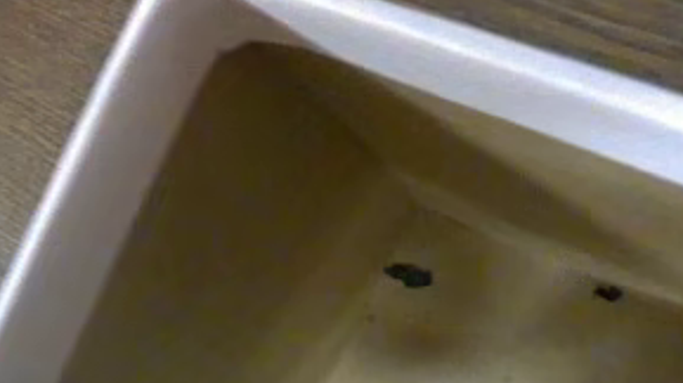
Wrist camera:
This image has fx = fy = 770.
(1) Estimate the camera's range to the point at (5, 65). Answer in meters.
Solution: 0.208
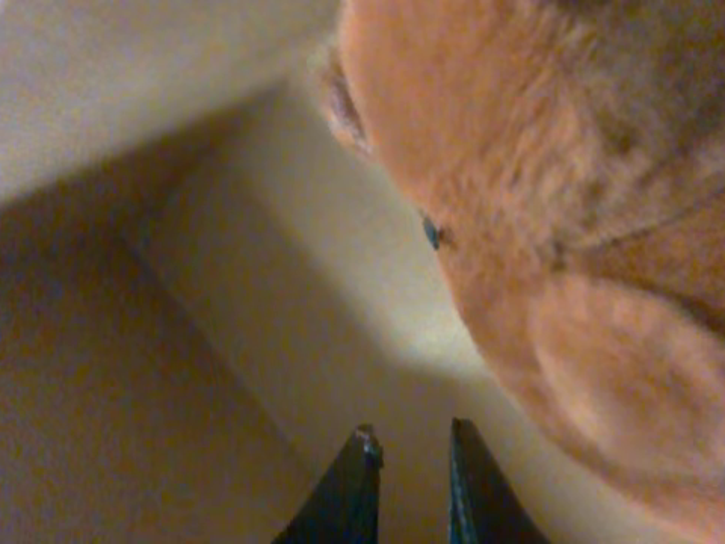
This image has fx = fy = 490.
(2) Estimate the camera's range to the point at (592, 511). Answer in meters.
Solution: 0.158
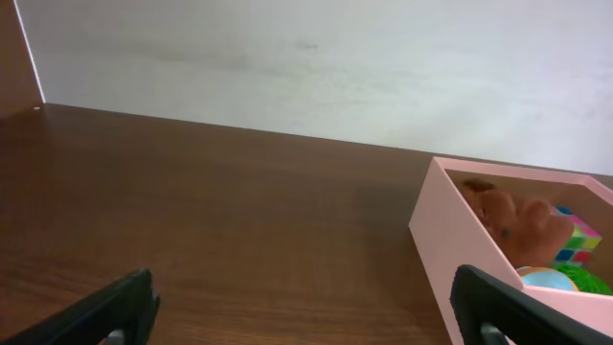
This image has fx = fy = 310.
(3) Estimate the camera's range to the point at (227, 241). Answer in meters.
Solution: 0.350
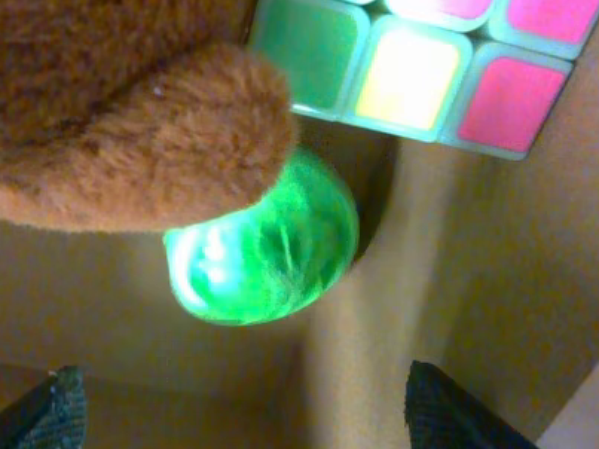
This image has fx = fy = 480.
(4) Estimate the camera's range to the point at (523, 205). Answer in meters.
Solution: 0.092
